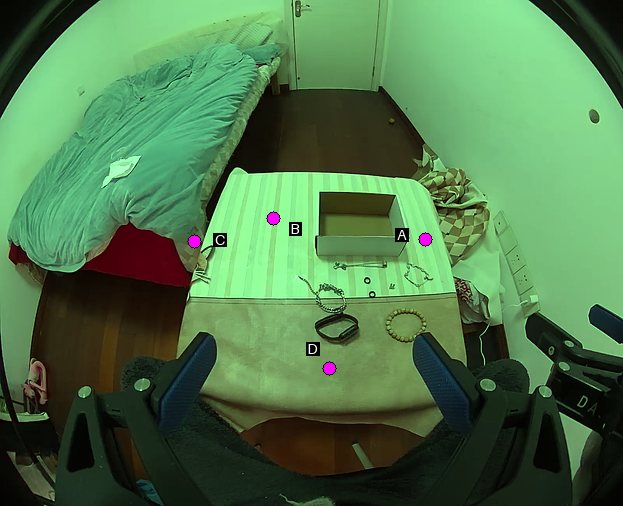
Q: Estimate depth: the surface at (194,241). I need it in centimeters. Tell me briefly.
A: The depth is 58.8 cm.
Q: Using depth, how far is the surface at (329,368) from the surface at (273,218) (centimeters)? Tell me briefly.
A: Straight line: 35.1 cm.
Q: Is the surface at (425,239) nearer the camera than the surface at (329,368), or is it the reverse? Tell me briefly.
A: The closer one is the surface at (329,368).
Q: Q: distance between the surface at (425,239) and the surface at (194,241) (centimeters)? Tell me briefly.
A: Close to 59.0 cm.
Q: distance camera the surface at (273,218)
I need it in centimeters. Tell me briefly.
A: I'd say 54.8 cm.
